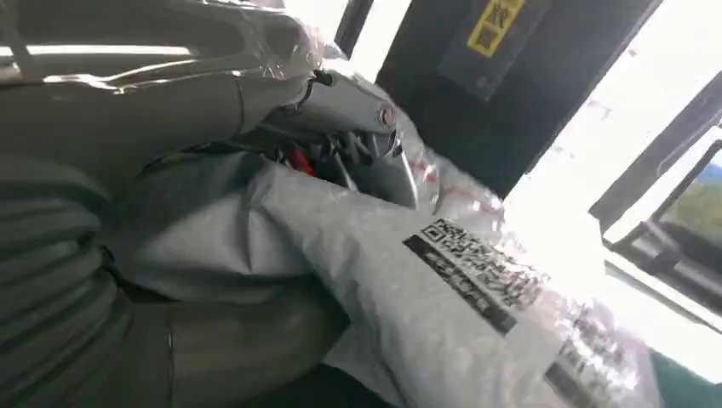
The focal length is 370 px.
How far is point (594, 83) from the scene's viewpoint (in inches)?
9.75

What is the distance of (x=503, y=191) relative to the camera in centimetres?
29.4
